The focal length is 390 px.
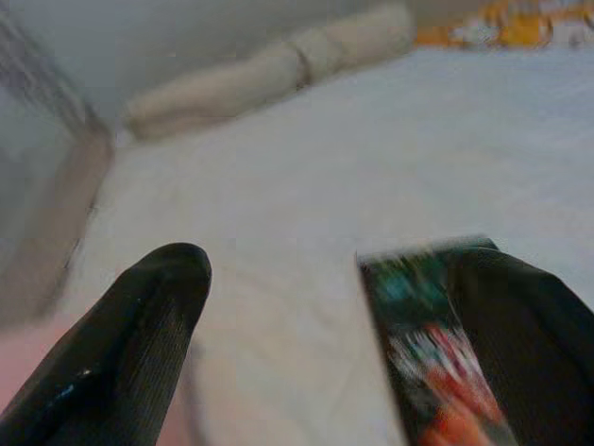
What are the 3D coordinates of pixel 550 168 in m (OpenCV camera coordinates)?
(0.328, -0.070, 0.495)

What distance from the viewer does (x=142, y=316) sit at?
0.066 metres

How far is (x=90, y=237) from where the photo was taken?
0.657 metres

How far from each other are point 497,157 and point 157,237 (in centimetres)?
51.7

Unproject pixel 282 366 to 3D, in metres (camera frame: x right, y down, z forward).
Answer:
(-0.013, 0.129, 0.347)

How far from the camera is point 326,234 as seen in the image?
1.622 ft

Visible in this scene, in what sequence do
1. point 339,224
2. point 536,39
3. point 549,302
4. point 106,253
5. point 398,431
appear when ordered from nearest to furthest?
point 549,302, point 398,431, point 339,224, point 106,253, point 536,39

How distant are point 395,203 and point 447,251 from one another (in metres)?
0.127

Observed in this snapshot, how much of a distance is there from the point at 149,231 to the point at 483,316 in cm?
59.8

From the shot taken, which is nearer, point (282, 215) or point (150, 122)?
point (282, 215)

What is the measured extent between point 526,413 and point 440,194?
0.467 metres

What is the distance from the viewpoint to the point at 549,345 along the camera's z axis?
64mm

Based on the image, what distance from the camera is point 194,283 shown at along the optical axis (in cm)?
9.0

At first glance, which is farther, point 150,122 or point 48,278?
point 150,122

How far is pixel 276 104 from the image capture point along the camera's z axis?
38.12 inches

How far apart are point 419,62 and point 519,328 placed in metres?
1.025

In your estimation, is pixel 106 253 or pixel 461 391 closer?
pixel 461 391

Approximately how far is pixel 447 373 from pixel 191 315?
26.5 cm

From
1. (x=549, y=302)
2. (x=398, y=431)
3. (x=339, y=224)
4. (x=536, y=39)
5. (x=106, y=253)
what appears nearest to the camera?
(x=549, y=302)

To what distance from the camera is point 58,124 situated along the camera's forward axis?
87.4cm

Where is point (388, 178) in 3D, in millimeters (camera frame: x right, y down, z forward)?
(136, -66, 571)

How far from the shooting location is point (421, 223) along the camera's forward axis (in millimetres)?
466

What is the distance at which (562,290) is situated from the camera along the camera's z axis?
7.1 centimetres
